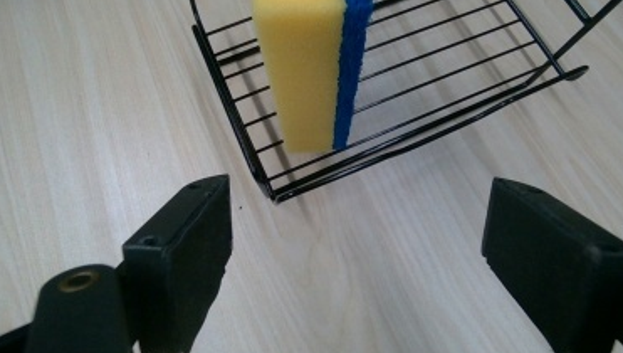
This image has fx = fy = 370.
Measure how much further back the surface at column 340, row 142 is relative to the surface at column 576, row 289. Tell me briefly. Answer: It's 12.5 cm farther away.
Estimate the camera's range to the surface at column 408, row 41. Tell me briefly. Answer: Maybe 26.8 cm.
camera to the surface at column 467, row 155 distance pls
Tell me briefly. Answer: It's roughly 24.0 cm from the lens.
For the log: distance between the surface at column 408, row 41 and the surface at column 340, row 142? Tell me briefly. Answer: Roughly 12.7 cm in a straight line.
what depth is the surface at column 88, row 19 at
Tell me briefly. Answer: The depth is 27.9 cm.
